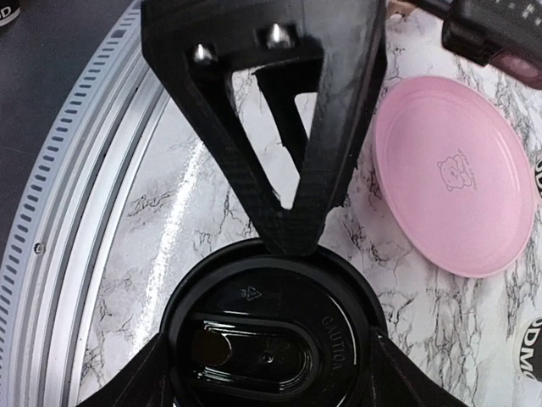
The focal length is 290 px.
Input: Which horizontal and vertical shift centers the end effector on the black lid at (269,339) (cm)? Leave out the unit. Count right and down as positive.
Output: (0.1, -0.8)
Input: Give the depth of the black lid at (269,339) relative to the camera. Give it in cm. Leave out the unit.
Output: 8.9
